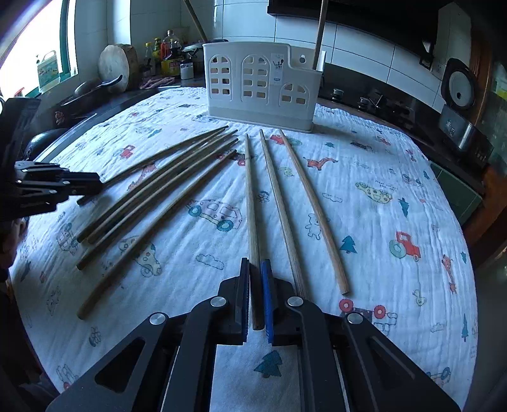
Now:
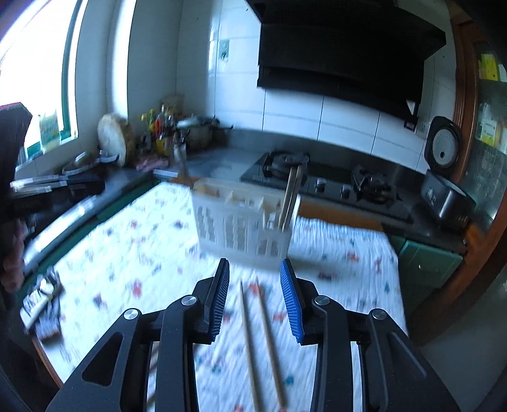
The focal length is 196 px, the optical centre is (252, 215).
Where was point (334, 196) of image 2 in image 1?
[352, 104]
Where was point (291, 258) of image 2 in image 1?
[318, 124]
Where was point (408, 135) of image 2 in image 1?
[424, 72]
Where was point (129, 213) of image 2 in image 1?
[131, 109]
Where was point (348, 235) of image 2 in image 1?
[374, 126]
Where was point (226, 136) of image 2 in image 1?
hidden
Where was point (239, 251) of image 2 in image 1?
[258, 102]
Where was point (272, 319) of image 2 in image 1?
[307, 164]
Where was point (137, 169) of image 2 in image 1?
[140, 88]
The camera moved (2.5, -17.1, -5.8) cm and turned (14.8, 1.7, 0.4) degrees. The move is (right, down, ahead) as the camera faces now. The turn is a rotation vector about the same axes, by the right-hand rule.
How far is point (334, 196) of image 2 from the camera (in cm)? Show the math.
Same point in image 1: (352, 104)
Lens distortion: too large to triangulate
Depth ~ 70.6 cm
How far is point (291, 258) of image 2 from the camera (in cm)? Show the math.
Same point in image 1: (318, 124)
Lens distortion: too large to triangulate
Depth ~ 41.0 cm
